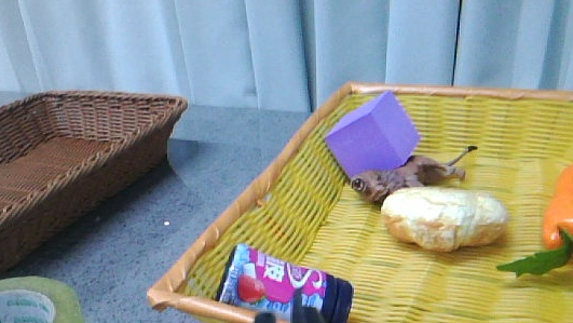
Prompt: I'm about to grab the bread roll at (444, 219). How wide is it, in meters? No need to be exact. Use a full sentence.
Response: The span of the bread roll at (444, 219) from edge to edge is 0.05 meters.

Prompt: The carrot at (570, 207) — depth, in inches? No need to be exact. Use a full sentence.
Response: Seen from the camera, the carrot at (570, 207) lies at a depth of 16 inches.

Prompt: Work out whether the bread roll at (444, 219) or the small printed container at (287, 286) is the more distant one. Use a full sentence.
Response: Of the bread roll at (444, 219) and the small printed container at (287, 286), the one sitting further away is the bread roll.

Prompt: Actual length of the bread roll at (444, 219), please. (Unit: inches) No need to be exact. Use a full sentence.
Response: Judging from the image, the bread roll at (444, 219) is about 4 inches long.

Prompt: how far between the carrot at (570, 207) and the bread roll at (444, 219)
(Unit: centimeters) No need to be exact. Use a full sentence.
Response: The vector from the carrot at (570, 207) to the bread roll at (444, 219) has a length of 10 centimeters.

